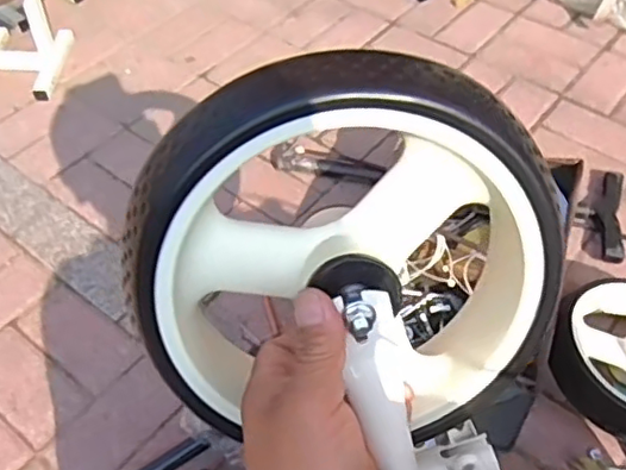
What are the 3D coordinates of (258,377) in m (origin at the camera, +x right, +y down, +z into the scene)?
(-0.029, 0.076, 0.374)

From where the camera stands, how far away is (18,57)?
4.441 ft

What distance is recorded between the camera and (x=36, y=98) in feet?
4.36

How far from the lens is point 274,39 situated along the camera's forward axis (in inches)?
57.52

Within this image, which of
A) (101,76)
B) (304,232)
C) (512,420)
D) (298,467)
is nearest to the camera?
(298,467)

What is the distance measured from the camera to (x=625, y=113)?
4.392ft

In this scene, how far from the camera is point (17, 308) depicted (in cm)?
106.2

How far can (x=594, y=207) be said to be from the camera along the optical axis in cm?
115.6

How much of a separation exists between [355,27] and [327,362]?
125.9 centimetres

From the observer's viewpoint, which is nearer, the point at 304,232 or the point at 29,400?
the point at 304,232

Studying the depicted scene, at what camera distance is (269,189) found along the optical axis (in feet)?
3.96

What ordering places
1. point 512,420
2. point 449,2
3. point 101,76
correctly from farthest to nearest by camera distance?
point 449,2 > point 101,76 > point 512,420

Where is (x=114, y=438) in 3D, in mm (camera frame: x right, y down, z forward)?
(-266, 273, 939)

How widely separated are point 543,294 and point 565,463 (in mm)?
621

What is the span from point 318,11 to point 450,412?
1249 mm

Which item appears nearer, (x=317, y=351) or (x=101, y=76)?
(x=317, y=351)

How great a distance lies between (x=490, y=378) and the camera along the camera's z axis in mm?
411

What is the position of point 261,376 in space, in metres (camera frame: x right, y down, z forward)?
(-0.028, 0.075, 0.373)

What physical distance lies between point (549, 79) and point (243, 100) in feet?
3.90

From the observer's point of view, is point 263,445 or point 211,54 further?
point 211,54

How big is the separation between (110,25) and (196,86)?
0.891ft

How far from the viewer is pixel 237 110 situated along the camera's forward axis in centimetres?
33.2

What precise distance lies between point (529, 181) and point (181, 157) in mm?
175
